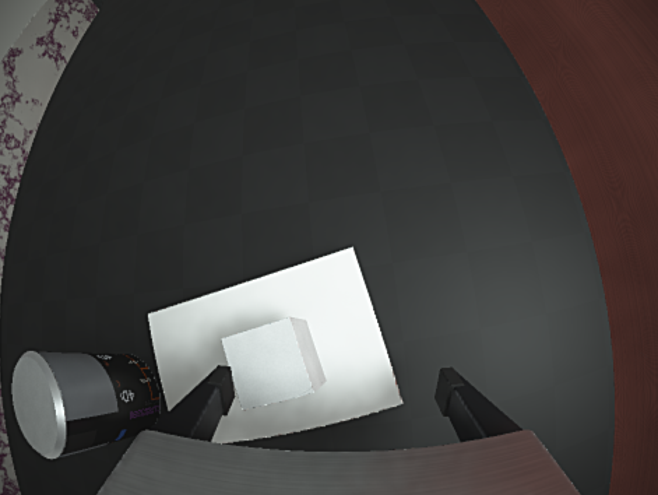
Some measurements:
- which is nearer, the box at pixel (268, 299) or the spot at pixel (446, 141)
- the box at pixel (268, 299)
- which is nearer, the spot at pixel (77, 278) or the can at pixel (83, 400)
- the can at pixel (83, 400)
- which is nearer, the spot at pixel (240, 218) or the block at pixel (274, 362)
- the block at pixel (274, 362)
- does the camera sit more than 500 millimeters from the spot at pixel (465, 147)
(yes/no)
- no
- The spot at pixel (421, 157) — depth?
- about 24.7 centimeters
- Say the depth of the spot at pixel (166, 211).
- about 27.1 centimeters
